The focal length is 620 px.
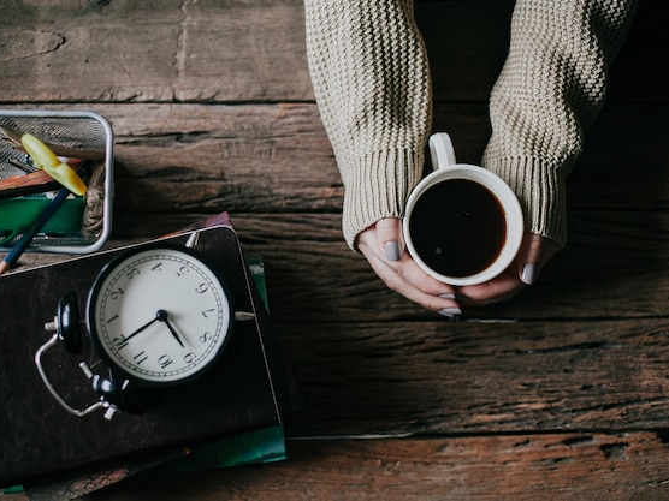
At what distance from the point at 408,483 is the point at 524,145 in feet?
1.50

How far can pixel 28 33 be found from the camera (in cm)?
85

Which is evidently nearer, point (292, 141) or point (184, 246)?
point (184, 246)

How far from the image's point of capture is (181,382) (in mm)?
625

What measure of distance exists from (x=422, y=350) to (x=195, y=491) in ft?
1.14

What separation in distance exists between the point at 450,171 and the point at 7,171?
20.8 inches

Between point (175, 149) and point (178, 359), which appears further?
point (175, 149)

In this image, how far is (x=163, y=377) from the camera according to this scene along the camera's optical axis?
0.63 meters

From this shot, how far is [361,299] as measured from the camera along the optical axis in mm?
828

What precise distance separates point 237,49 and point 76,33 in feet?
0.73

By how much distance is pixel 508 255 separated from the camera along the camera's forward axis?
656 mm

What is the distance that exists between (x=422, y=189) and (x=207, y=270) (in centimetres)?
24

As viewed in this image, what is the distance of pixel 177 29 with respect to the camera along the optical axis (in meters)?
0.85

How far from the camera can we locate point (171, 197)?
83 cm

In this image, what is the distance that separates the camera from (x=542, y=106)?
70 cm

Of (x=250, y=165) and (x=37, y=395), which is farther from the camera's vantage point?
(x=250, y=165)

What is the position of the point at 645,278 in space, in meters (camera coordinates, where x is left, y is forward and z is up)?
(-0.42, 0.85, -0.04)

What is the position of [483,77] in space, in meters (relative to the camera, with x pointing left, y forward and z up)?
(-0.20, 0.86, 0.24)

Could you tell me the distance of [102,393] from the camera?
2.02 ft

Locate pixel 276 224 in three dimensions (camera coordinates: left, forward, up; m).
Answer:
(0.08, 0.83, 0.04)

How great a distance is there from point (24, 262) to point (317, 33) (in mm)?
478
